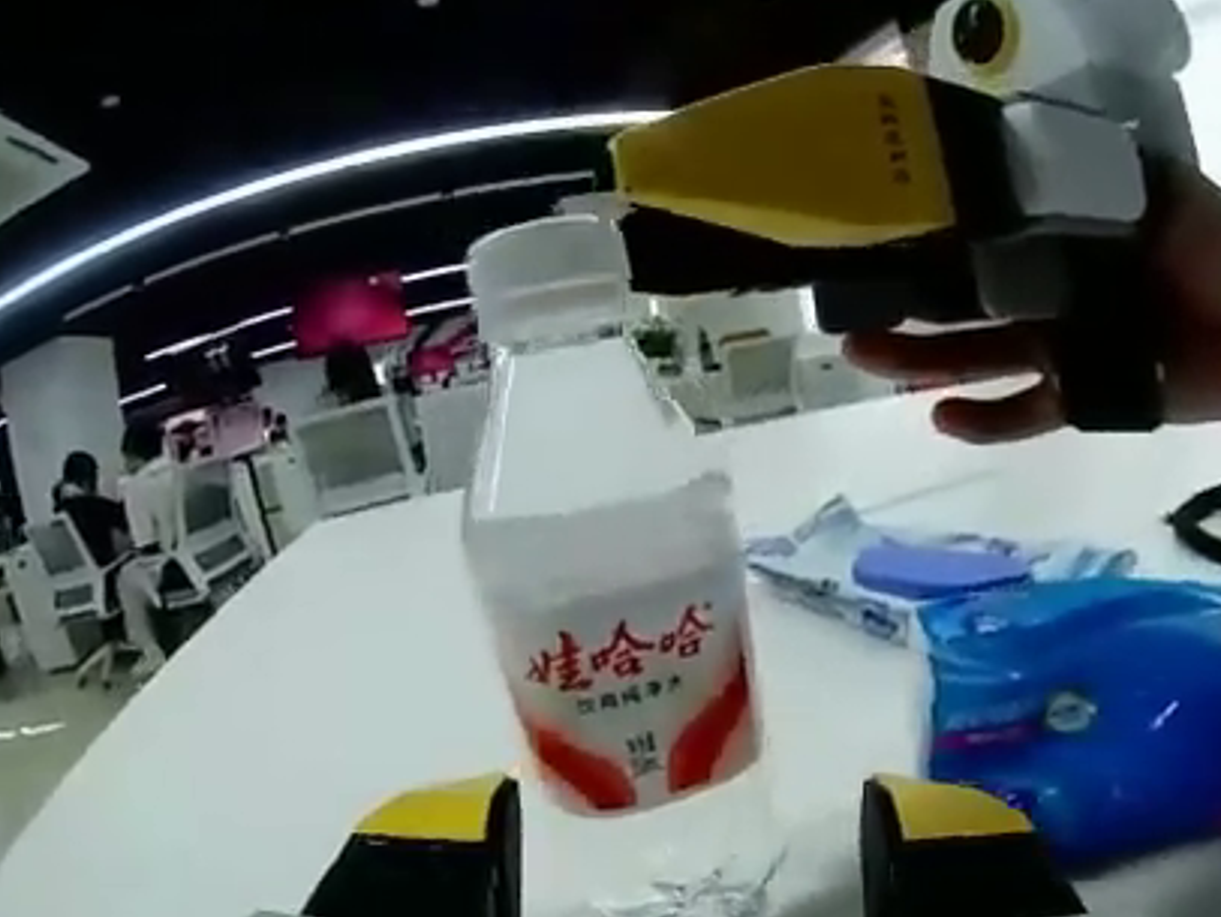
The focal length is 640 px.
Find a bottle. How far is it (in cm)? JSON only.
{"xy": [602, 536], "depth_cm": 10.6}
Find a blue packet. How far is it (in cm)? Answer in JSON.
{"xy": [1129, 711], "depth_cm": 14.7}
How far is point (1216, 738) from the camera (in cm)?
12.7
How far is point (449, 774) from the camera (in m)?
0.236
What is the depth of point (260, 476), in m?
2.884
